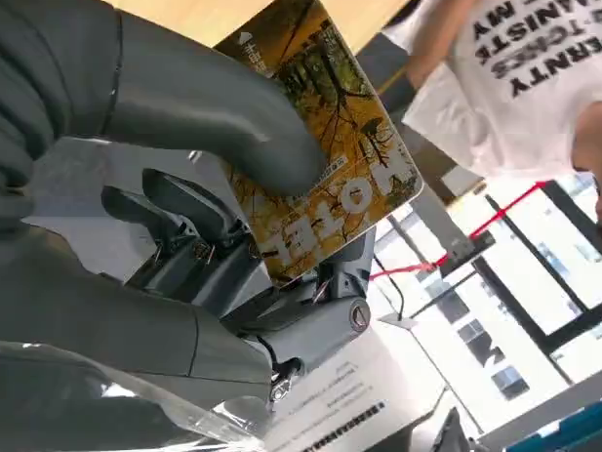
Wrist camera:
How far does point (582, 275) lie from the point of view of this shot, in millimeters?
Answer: 4230
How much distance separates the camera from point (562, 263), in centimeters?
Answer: 433.4
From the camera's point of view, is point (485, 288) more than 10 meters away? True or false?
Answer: false
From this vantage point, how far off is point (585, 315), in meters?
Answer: 4.184
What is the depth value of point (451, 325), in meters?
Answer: 4.777
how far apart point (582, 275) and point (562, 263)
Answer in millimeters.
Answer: 225
